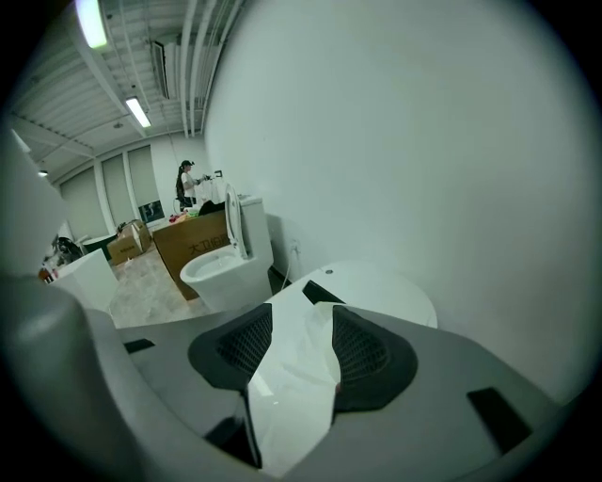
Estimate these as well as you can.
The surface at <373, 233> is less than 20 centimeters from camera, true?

Nope

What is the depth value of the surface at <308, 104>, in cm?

42.1 centimeters

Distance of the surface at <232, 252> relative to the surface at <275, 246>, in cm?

31.2 centimeters

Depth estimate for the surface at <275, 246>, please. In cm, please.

105.2 centimeters

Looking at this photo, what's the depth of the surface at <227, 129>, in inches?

48.1 inches

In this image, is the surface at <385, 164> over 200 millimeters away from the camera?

Yep

